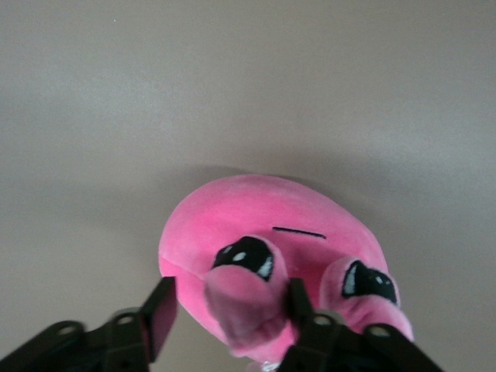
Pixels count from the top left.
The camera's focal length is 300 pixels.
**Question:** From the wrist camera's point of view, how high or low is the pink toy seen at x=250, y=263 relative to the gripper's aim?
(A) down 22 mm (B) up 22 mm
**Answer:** B

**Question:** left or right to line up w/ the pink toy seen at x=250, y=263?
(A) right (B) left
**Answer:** A

